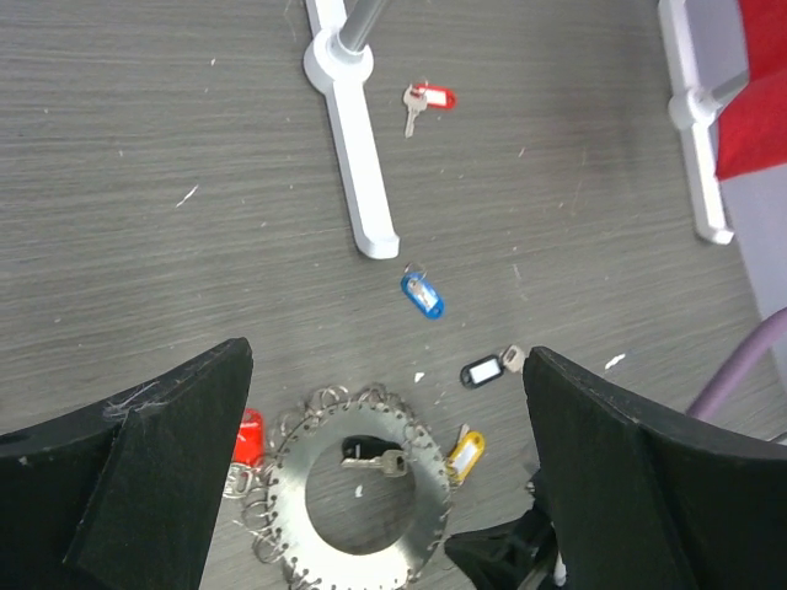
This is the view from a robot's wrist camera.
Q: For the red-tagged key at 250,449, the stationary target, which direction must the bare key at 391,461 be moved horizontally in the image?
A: Left
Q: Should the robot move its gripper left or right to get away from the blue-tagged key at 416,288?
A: Left
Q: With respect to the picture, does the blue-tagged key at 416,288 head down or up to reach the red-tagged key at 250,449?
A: Down
